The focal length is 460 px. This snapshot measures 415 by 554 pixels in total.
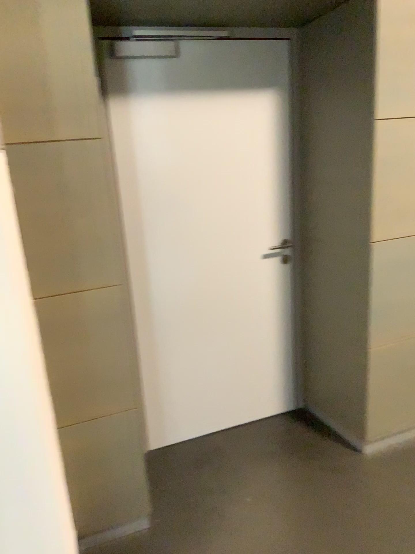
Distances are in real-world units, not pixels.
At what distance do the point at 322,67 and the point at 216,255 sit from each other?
100 cm

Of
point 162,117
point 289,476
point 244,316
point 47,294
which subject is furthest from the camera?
point 244,316

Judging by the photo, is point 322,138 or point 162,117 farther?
point 322,138

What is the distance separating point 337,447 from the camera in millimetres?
2361

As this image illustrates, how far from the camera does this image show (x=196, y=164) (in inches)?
84.8

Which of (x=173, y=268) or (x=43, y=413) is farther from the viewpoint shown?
(x=173, y=268)

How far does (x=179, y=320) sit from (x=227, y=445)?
0.73 metres

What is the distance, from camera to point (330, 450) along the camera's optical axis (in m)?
2.35

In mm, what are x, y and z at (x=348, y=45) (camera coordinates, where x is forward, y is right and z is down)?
(1951, 599, -954)

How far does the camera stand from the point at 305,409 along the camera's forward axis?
269 centimetres

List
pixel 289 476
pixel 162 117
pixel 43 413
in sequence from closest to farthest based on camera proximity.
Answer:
pixel 43 413 → pixel 162 117 → pixel 289 476

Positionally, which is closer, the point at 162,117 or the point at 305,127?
the point at 162,117

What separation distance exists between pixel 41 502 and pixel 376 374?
1.56 metres

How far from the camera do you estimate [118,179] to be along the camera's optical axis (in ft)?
6.68

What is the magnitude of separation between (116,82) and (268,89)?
714mm

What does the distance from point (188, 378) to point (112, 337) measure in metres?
0.83

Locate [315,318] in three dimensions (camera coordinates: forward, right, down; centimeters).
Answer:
(250, 59, 26)

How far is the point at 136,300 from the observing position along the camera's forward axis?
2.21m

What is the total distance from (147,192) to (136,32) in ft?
2.16

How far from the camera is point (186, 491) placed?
7.01 ft

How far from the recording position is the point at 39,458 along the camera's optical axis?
4.12ft

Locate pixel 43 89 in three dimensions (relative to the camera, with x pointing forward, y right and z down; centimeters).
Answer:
(142, -51, -56)

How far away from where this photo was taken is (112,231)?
1.61 meters
